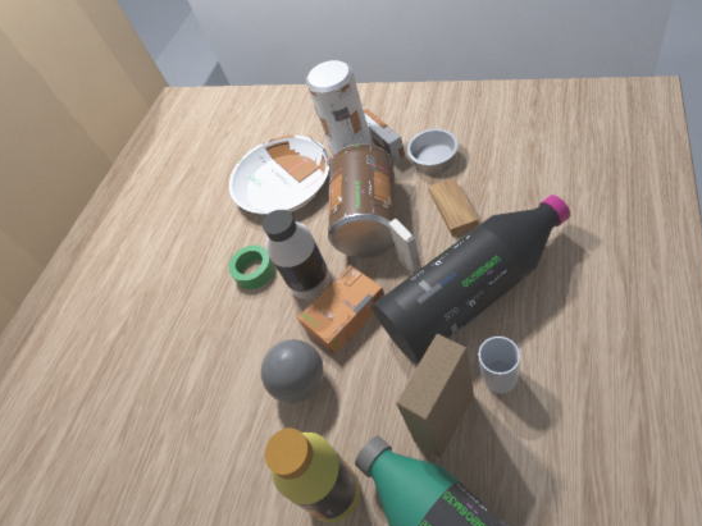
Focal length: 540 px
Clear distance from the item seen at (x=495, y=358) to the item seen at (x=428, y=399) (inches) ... 0.5
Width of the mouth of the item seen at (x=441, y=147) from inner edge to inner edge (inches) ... 2.1
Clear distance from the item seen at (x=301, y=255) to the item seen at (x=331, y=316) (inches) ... 0.6
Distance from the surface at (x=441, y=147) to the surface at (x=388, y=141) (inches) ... 2.6
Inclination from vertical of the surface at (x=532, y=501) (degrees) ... 90
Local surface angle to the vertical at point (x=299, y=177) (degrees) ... 90
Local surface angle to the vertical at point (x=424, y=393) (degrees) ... 90
